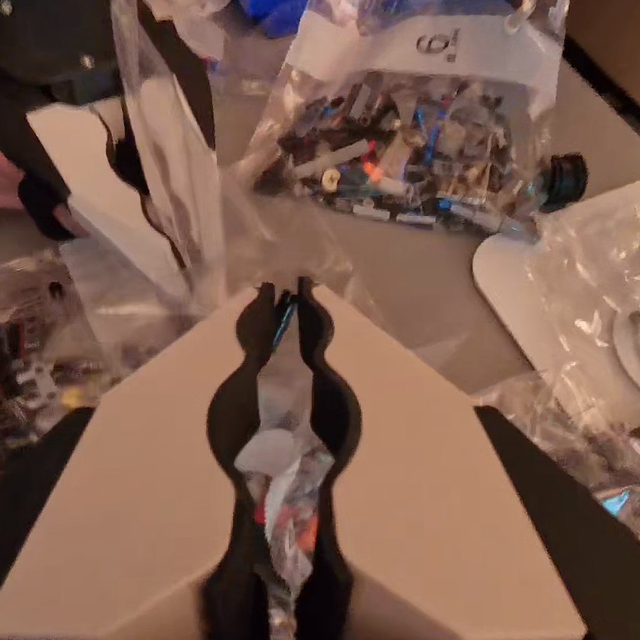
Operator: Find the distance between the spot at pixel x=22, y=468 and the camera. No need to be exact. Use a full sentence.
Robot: The spot at pixel x=22, y=468 lies at roughly 8 cm from the camera.
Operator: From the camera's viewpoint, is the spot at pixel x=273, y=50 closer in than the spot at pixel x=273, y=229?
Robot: No
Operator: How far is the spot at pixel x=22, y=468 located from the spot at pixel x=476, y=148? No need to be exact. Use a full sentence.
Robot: The direct distance between the spot at pixel x=22, y=468 and the spot at pixel x=476, y=148 works out to 37 cm.
